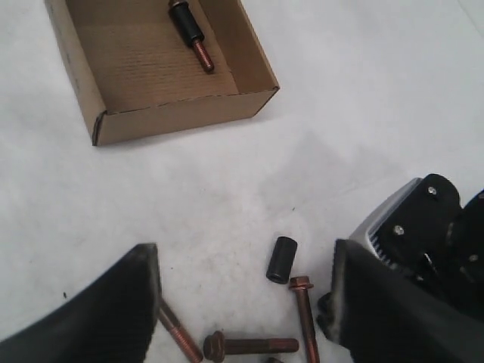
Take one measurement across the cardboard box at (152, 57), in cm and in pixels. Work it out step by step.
Physical span ≈ 15.0 cm
Edge pixels: (69, 73), (256, 38)
Apparent span = sqrt((256 - 69)^2 + (73 - 38)^2) = 190 px
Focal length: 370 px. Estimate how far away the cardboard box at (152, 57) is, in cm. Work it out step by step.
Distance from the camera = focal length * physical span / apparent span = 370 * 15.0 / 190 = 29.2 cm
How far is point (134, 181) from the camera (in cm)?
27.9
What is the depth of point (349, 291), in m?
0.10
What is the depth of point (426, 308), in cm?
7.8
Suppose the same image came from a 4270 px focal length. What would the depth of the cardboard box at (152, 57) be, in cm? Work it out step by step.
Distance from the camera = focal length * physical span / apparent span = 4270 * 15.0 / 190 = 337.1 cm
